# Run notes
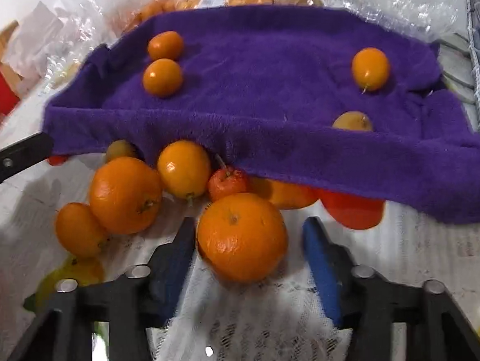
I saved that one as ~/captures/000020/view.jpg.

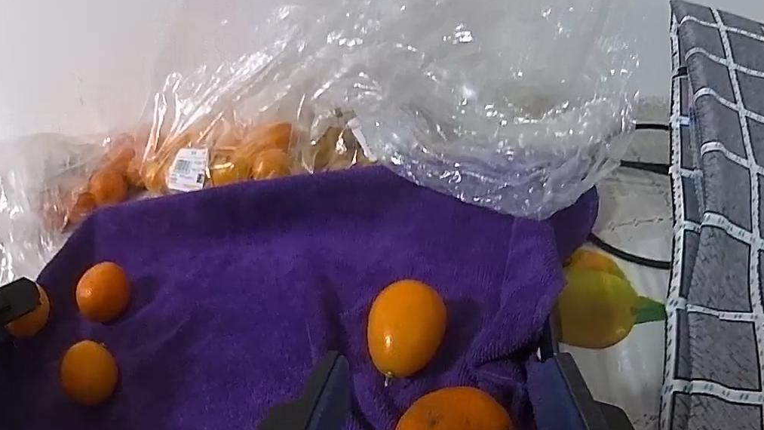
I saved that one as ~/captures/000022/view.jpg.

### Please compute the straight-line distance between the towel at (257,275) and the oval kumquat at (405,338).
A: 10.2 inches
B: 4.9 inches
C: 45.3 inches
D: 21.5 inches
B

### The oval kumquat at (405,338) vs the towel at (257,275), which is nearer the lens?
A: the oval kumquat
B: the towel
A

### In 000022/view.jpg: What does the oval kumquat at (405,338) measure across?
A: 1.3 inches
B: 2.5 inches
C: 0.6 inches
A

